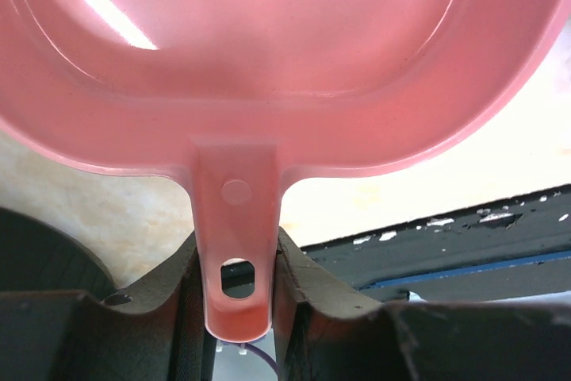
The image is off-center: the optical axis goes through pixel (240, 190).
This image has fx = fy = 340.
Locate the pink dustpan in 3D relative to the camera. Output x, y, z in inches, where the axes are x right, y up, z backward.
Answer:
[-0.1, 1.2, -4.5]
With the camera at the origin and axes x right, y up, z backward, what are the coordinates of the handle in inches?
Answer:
[-0.1, 0.0, -4.0]
